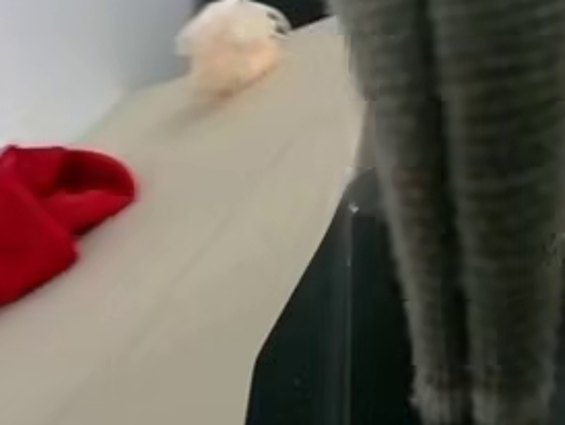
the camera and the surface at <227, 64> more than 100 cm apart? -> no
The surface at <258, 386> and the surface at <258, 62>: which of them is farther from the lens? -> the surface at <258, 62>
What is the depth value of the surface at <326, 269>? -> roughly 7.6 cm
What's the depth to the surface at <203, 60>? -> roughly 63.1 cm
Distance of the surface at <95, 395> from the lens? -> roughly 33.4 cm
What's the camera's distance to the surface at <258, 413>? -> roughly 6.6 cm
